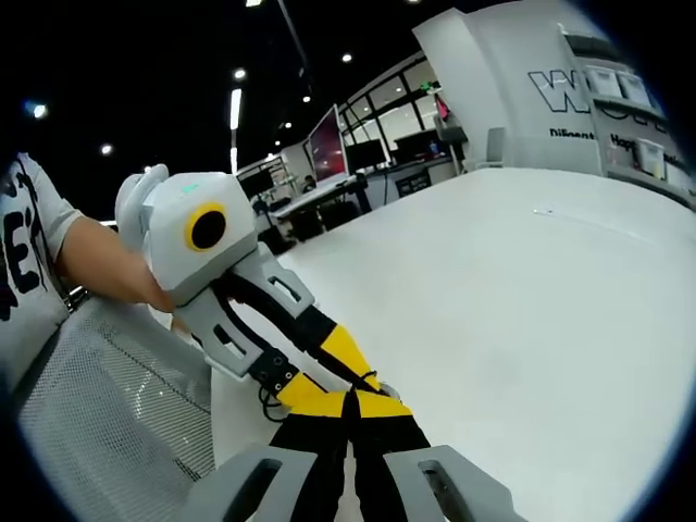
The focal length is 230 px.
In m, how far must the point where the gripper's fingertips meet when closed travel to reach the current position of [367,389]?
0.015

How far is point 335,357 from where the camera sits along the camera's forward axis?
133 mm

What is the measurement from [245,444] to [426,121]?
386.7 centimetres

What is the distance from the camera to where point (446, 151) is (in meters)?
2.096

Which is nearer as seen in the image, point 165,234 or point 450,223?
point 165,234

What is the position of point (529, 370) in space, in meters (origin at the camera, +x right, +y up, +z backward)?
(0.125, -0.064, -0.115)

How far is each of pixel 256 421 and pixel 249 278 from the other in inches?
4.83

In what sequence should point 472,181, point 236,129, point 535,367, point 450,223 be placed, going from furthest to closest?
point 236,129, point 472,181, point 450,223, point 535,367

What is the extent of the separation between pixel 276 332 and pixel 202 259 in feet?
0.596

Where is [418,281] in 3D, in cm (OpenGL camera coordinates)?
(8.1, -0.4, -26.6)

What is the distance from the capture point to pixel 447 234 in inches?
14.04

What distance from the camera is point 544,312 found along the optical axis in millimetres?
147

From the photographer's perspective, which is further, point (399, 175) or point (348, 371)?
point (399, 175)

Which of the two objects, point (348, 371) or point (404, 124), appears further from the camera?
point (404, 124)

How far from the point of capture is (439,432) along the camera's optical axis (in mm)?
110

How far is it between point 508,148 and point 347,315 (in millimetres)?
2236

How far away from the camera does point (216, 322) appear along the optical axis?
121mm

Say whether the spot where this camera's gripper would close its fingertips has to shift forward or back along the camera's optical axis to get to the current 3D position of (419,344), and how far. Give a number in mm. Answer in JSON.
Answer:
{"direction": "forward", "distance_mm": 56}

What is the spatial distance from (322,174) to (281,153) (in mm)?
4850

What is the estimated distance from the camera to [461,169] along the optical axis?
80.35 inches

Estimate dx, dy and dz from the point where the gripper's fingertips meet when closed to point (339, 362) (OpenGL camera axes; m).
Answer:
(-0.010, 0.010, -0.008)

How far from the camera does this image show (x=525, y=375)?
113 mm

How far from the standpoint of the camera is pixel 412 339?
18.9cm

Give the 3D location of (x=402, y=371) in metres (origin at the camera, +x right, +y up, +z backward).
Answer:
(0.041, -0.072, -0.163)

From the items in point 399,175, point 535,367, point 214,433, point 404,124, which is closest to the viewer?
point 535,367

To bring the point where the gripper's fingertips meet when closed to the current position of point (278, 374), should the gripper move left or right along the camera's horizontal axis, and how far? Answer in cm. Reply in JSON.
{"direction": "left", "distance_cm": 4.4}

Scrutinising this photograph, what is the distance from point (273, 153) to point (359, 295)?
560.0cm
